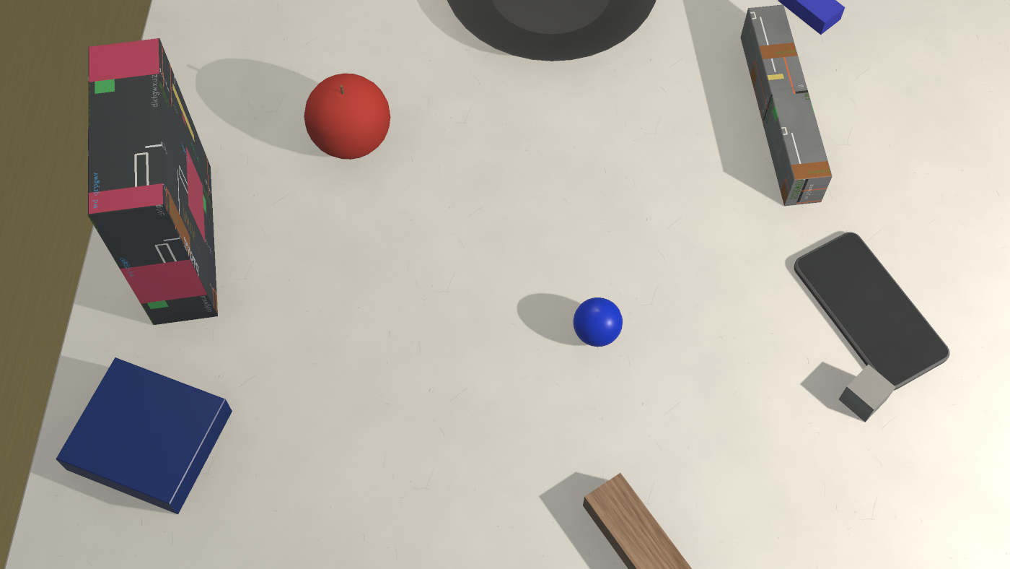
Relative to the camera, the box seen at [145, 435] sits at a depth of 101.5 cm.
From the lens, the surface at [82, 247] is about 206.9 cm away.
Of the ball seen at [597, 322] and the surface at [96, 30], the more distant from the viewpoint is the surface at [96, 30].
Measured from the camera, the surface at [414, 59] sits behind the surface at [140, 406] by 19.9 cm.
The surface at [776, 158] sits 115.3 cm from the camera.
